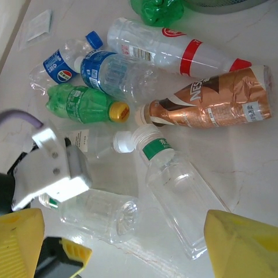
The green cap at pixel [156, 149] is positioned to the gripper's right.
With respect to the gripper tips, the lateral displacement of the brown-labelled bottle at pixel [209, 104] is 8.9 centimeters to the right.
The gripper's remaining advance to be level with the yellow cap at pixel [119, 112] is 23.5 centimeters.
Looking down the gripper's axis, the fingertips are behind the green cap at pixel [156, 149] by 17.0 centimeters.
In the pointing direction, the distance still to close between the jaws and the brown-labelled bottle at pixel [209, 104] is 16.0 centimeters.
